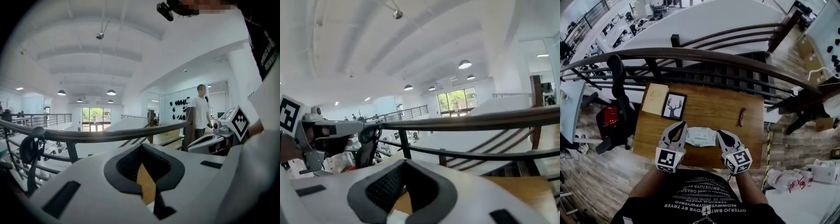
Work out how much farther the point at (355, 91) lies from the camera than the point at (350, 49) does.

About 1.92m.

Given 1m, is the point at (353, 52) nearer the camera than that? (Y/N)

N.

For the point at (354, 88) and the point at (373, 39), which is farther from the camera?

The point at (354, 88).

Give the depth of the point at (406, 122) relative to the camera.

About 0.68m.

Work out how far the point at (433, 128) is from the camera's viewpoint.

About 0.55m.

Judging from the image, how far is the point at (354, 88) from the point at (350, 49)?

About 2.37m.

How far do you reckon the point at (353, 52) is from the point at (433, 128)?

About 4.03m.

